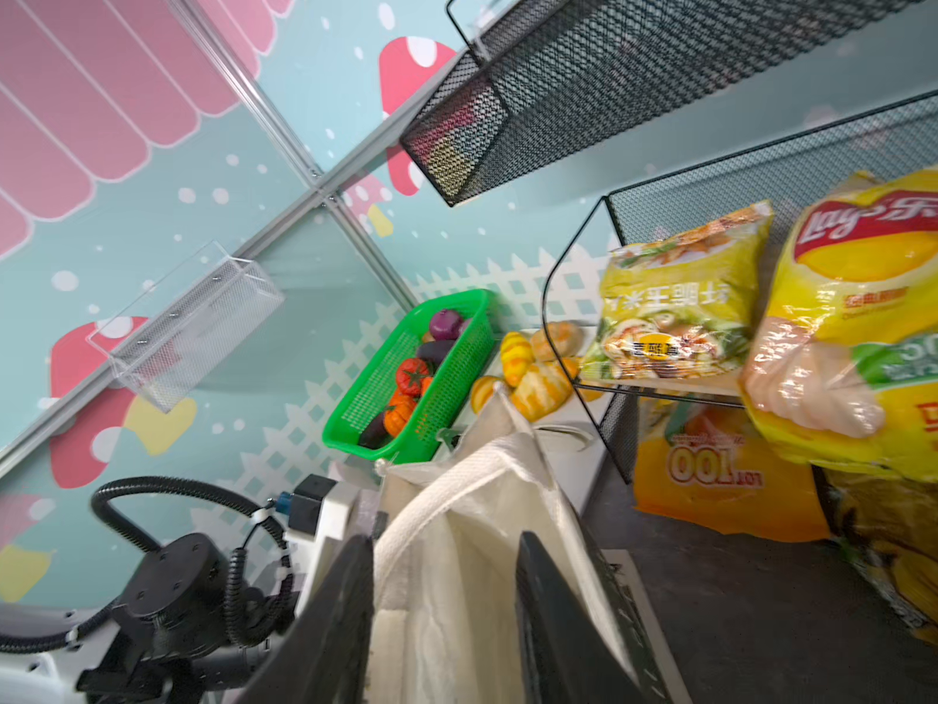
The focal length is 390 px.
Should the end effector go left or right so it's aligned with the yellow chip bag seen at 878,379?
right
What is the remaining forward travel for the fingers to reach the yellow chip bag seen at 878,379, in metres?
0.088
